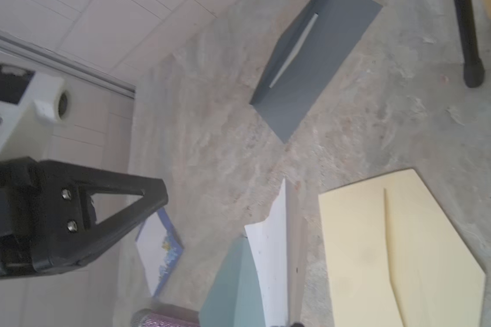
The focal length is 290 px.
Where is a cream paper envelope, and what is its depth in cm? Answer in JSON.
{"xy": [406, 273], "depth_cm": 32.0}
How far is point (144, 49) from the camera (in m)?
0.732
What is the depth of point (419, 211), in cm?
32.3
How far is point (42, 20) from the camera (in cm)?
63.0
